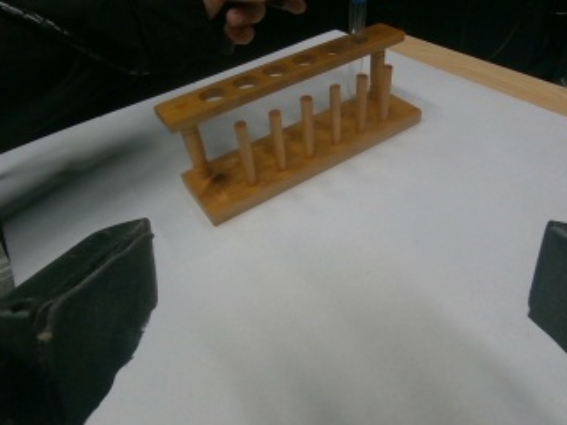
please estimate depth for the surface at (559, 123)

Approx. 37.0 centimeters

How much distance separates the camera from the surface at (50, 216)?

Approx. 36.0 centimeters

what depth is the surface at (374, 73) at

Approx. 38.7 centimeters

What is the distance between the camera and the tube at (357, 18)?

Approx. 34.5 centimeters

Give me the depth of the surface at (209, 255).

Approx. 30.2 centimeters

